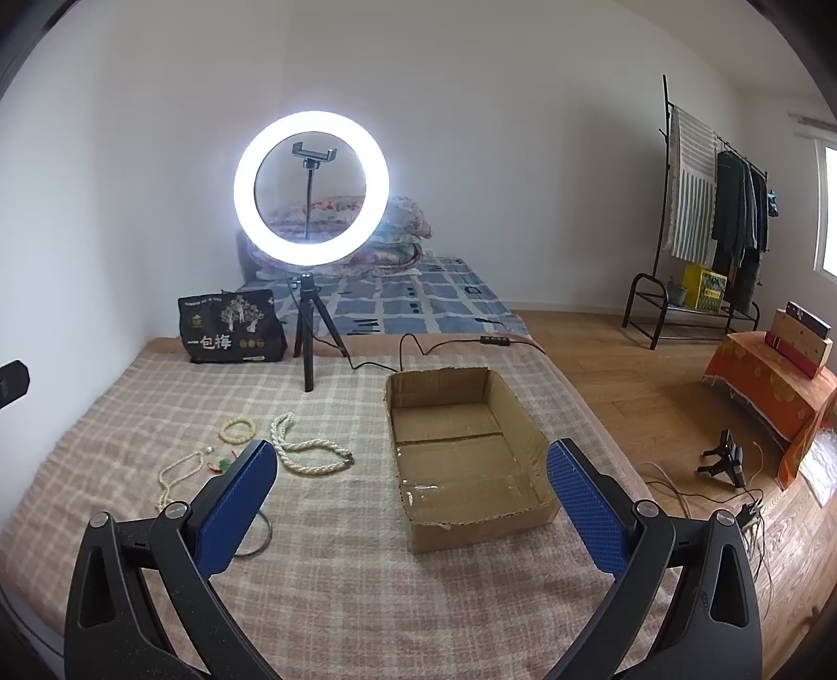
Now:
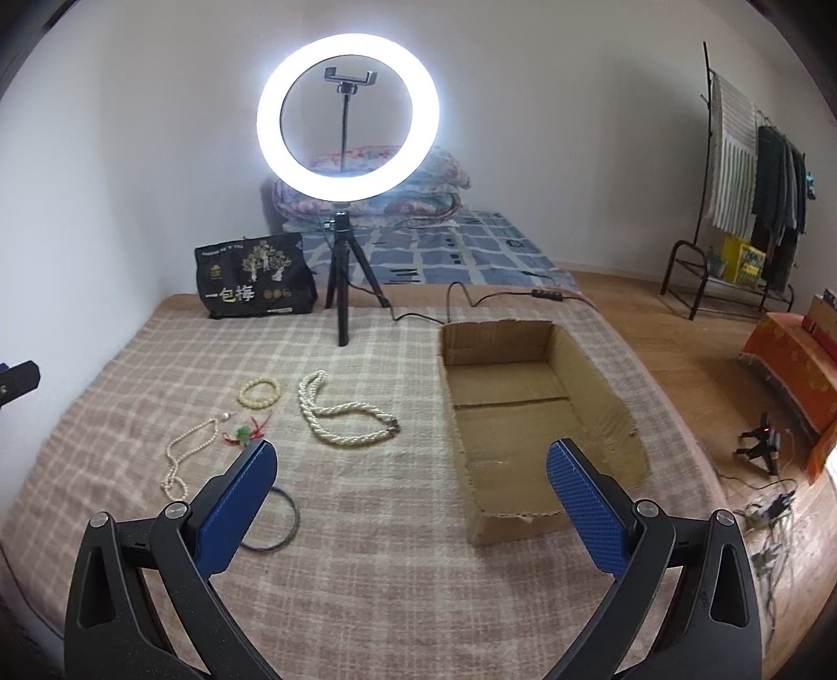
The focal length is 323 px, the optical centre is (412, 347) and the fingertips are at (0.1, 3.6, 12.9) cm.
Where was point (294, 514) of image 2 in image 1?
[268, 527]
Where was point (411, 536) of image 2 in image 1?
[362, 545]
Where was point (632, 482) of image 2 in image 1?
[552, 501]
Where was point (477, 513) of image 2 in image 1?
[410, 525]
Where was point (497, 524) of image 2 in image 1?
[423, 531]
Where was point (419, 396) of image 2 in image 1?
[372, 434]
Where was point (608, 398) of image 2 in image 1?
[533, 432]
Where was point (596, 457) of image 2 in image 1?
[524, 482]
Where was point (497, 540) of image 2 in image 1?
[432, 548]
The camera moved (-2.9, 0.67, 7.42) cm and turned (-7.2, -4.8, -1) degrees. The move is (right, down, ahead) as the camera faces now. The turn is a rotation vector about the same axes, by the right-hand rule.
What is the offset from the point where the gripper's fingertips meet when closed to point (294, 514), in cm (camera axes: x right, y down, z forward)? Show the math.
Match in image 1: (268, 527)
Lens distortion: too large to triangulate
Depth ≈ 24.9 cm
Right of the camera ≈ -10.6 cm
Down from the camera ≈ 15.0 cm
Offset = (right, down, depth) − fingertips = (-10.6, 15.0, 24.9) − (0.1, 3.6, 12.9) = (-10.7, 11.4, 12.0) cm
Between the fingers? no
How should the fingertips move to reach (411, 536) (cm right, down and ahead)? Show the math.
Match in image 1: (362, 545)
Lens distortion: too large to triangulate
Depth ≈ 23.7 cm
Right of the camera ≈ 0.0 cm
Down from the camera ≈ 15.8 cm
Offset = (right, down, depth) − fingertips = (0.0, 15.8, 23.7) − (0.1, 3.6, 12.9) = (-0.1, 12.2, 10.8) cm
Between the fingers? no
